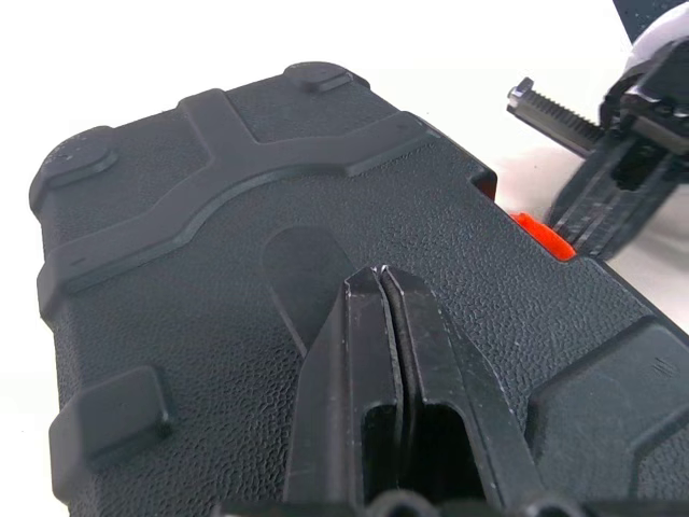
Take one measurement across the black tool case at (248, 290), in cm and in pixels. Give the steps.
True size ≈ 15.2 cm
Opposite edges: (38, 290), (633, 290)
Size in pixels = 633 - 38 = 595 px
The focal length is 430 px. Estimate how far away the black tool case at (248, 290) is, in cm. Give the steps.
Distance = focal length × true size / size in pixels = 430 × 15.2 / 595 = 11.0 cm
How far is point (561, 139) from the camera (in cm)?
17.6
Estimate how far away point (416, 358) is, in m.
0.064
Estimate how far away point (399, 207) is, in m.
0.121
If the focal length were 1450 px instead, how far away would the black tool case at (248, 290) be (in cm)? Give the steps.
Distance = focal length × true size / size in pixels = 1450 × 15.2 / 595 = 37.0 cm
